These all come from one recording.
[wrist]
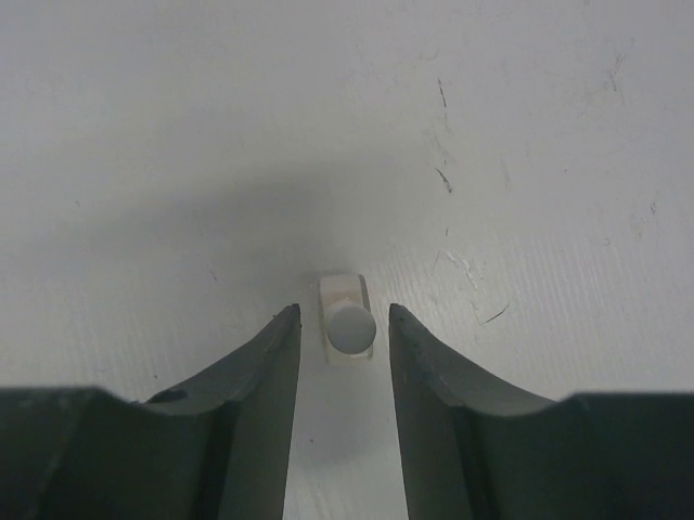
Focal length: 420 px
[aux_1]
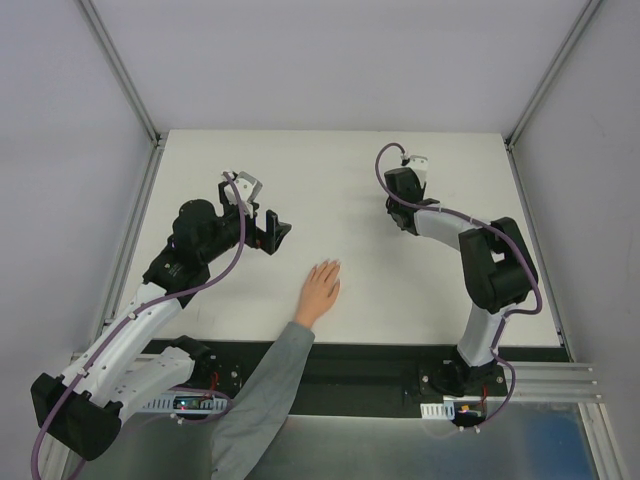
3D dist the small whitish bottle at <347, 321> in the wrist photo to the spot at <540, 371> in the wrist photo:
11.2 cm
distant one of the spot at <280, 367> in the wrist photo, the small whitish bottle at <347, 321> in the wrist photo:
the small whitish bottle at <347, 321> in the wrist photo
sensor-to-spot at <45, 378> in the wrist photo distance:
18.8 cm
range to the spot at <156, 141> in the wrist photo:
19.7 cm
